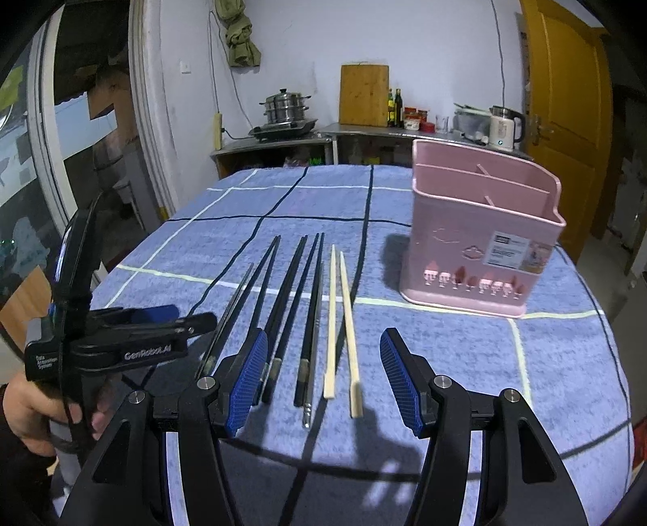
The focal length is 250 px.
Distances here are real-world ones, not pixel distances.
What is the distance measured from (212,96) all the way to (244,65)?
429 mm

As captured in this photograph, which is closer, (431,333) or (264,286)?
(431,333)

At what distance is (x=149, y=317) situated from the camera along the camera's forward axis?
0.669ft

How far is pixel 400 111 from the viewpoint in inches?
49.74

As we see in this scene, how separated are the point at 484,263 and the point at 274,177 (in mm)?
514

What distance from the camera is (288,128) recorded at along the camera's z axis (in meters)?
1.170

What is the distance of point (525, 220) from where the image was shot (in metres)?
0.143

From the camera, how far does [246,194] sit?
1.626 ft

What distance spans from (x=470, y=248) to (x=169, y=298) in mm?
324

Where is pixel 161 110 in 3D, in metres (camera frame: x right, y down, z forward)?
(-0.811, -0.821, 0.869)

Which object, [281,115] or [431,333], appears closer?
[431,333]

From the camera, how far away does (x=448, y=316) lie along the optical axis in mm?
209

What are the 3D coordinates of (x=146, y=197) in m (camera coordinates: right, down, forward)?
(-1.366, -0.586, 1.531)

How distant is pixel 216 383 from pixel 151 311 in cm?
19.3

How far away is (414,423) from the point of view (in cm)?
6.4

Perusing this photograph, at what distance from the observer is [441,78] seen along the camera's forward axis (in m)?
1.073

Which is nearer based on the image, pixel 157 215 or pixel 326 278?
pixel 326 278

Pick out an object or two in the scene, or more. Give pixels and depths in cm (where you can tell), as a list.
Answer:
- steel counter (283, 142): 116.1 cm
- yellow door (566, 101)
- pink divided utensil holder (477, 243): 17.4 cm
